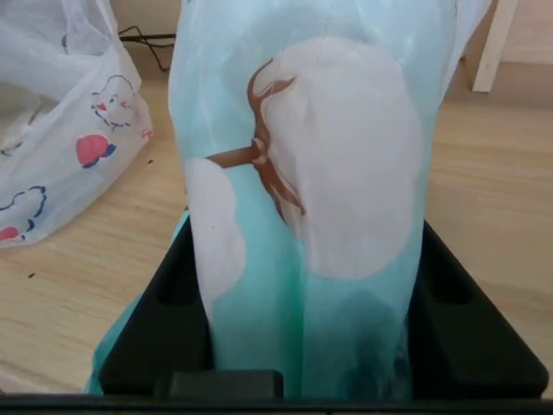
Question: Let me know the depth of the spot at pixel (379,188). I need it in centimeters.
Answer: About 7.0 cm.

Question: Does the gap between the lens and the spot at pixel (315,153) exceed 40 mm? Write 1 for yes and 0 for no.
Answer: 1

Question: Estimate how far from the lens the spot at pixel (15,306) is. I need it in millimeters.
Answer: About 228 mm.

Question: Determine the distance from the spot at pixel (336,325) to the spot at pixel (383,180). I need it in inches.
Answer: About 1.2 in.

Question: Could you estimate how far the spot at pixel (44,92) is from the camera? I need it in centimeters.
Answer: About 40.7 cm.

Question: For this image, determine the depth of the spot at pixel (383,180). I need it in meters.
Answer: About 0.070 m.

